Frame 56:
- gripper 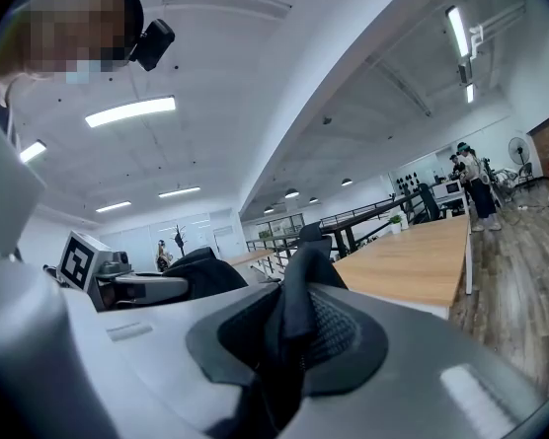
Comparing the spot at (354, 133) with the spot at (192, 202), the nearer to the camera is the spot at (354, 133).
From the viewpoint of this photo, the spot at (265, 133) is 2.24 m away.
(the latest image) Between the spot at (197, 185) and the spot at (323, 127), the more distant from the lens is the spot at (197, 185).
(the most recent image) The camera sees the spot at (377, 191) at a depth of 5.87 m.
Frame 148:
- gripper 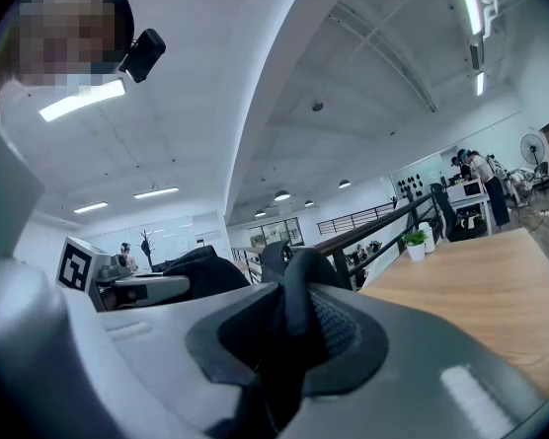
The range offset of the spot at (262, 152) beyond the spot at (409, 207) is 2.96 m.
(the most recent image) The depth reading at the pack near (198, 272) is 0.21 m.
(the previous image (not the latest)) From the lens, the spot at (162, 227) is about 4.74 m away.
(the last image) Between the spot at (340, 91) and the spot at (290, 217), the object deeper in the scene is the spot at (290, 217).
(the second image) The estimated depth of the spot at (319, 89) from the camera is 2.36 m.
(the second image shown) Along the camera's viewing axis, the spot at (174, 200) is 4.66 m out.
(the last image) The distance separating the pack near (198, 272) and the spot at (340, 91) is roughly 3.95 m.
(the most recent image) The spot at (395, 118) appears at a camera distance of 3.34 m.
